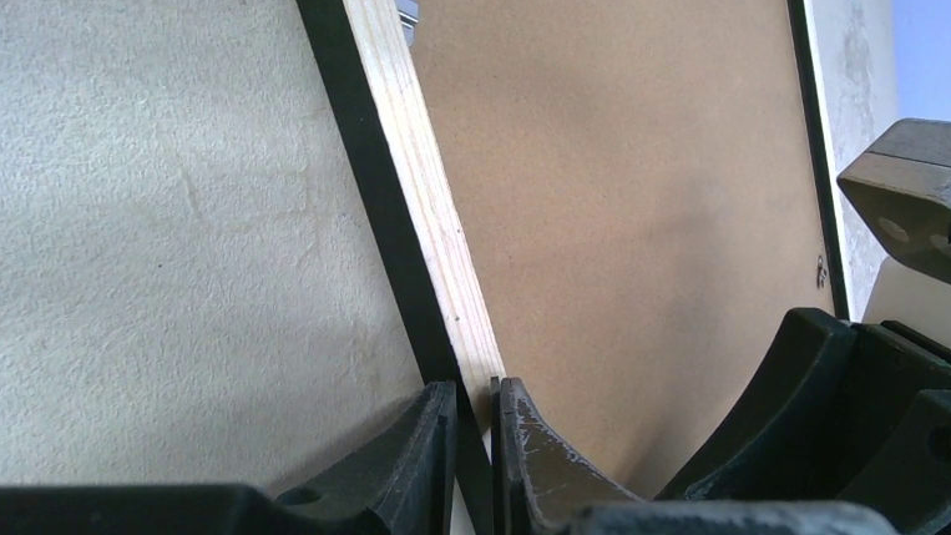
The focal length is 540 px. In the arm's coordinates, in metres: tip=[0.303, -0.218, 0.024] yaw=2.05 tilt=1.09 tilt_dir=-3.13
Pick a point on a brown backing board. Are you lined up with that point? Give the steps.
Brown backing board: pixel (618, 109)
Going straight down, the gripper lands at: (470, 390)
Error right in the picture ≈ 0.079 m
Error up in the picture ≈ 0.108 m
Picture right, in the arm's axes = (cos(yaw), sin(yaw)) = (cos(2.05), sin(2.05)) = (-0.461, 0.887)
Picture up, in the arm's axes = (-sin(yaw), cos(yaw)) = (-0.887, -0.461)
Move = error right × picture right + error up × picture up = 0.079 × (-0.461, 0.887) + 0.108 × (-0.887, -0.461) = (-0.132, 0.020) m
New position = tip + move = (0.303, -0.218) + (-0.132, 0.020) = (0.171, -0.198) m
Length of the move = √((-0.132)² + 0.020²) = 0.134 m
Lined up (within 0.02 m)? 0.134 ≥ 0.02, so no
